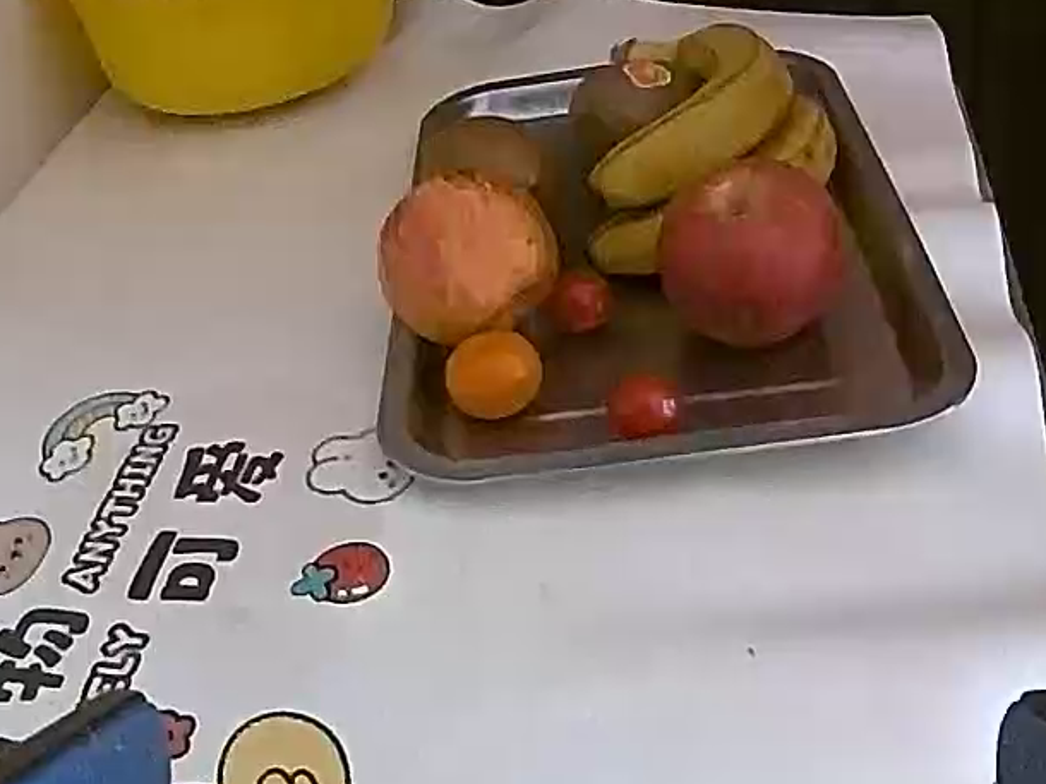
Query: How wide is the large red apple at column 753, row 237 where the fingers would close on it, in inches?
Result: 2.5 inches.
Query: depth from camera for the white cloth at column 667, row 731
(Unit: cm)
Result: 33.5 centimeters.
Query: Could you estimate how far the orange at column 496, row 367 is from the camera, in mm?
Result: 437 millimeters.
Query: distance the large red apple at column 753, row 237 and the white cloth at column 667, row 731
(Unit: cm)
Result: 17.7 centimeters.
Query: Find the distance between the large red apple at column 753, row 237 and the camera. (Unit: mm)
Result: 432 millimeters.
